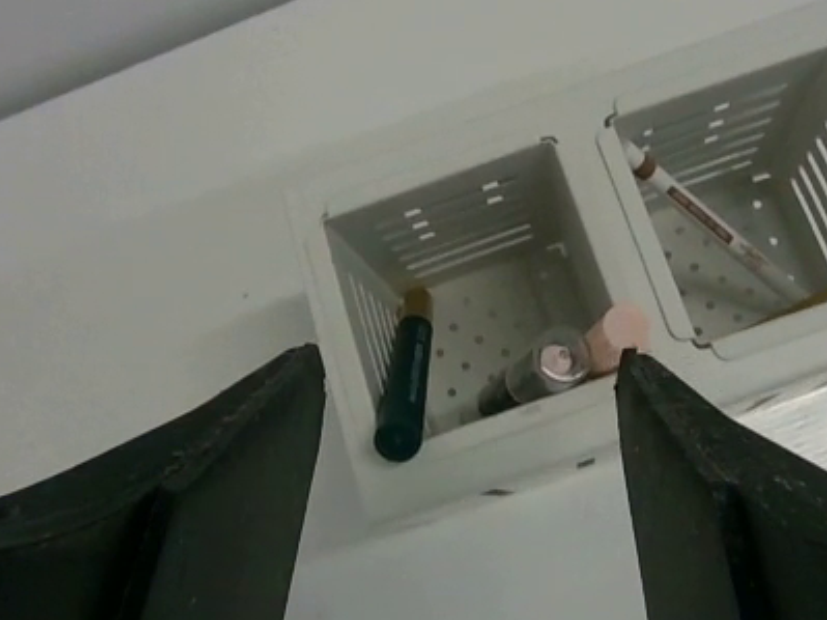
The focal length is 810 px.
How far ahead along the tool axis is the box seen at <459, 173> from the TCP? Looks like 100 mm.
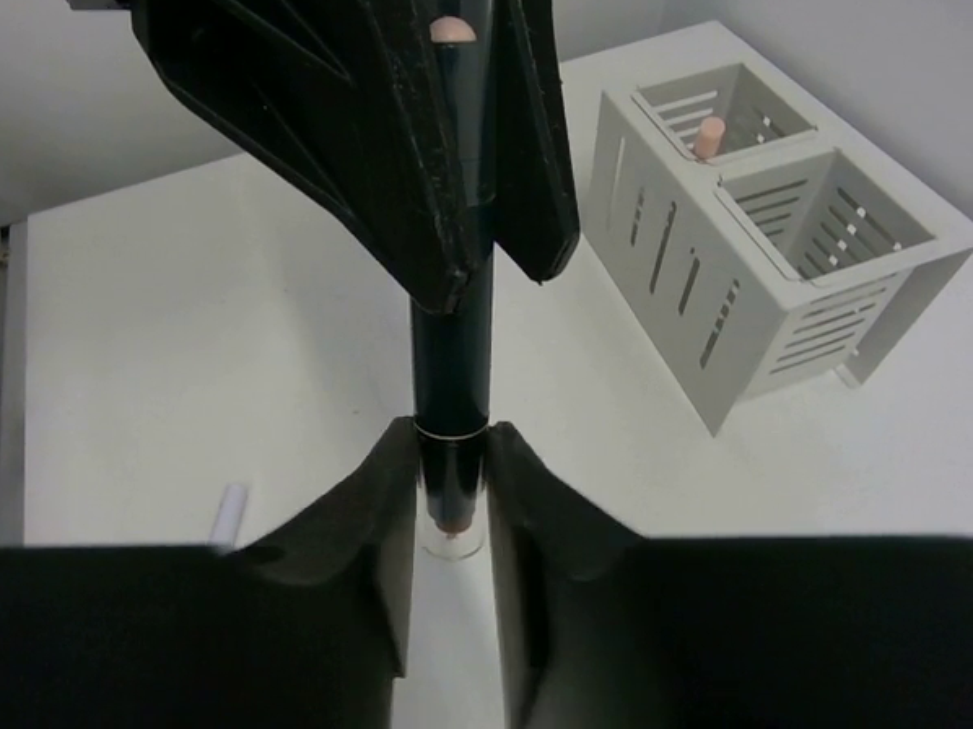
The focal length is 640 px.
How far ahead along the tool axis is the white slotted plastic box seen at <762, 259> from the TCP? Looks like 149 mm.
